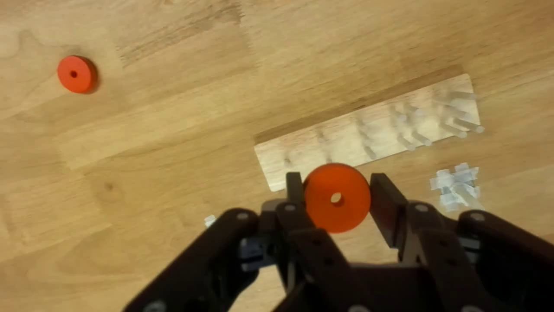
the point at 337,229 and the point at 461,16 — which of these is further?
the point at 461,16

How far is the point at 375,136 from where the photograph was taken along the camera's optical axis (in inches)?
12.39

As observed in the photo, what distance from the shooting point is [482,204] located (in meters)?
0.336

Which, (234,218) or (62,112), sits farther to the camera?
(62,112)

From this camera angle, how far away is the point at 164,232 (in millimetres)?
370

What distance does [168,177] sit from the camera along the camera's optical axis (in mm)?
353

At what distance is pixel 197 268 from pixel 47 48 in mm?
348

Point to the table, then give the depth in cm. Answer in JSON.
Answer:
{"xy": [151, 143], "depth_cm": 34.4}

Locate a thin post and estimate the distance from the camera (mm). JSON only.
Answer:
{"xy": [467, 197], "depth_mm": 334}

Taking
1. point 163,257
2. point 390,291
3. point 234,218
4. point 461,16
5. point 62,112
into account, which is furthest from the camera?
point 163,257

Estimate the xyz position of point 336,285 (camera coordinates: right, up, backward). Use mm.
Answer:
(14, -31, -77)

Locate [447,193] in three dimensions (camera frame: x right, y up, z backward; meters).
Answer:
(0.179, -0.038, -0.335)

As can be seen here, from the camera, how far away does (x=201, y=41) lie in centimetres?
31.4

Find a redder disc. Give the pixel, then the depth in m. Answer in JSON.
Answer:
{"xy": [76, 75], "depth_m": 0.324}

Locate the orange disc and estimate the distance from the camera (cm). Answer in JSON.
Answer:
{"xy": [334, 214], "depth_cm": 16.3}

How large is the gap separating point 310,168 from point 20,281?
1.296 ft

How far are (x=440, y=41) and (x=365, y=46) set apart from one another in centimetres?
6.9

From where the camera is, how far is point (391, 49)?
304 millimetres

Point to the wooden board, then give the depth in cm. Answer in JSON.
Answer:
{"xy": [344, 144], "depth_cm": 31.9}

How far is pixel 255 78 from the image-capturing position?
1.048ft

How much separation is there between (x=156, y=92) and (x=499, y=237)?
31.5 centimetres

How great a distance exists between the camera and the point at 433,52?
30.2cm
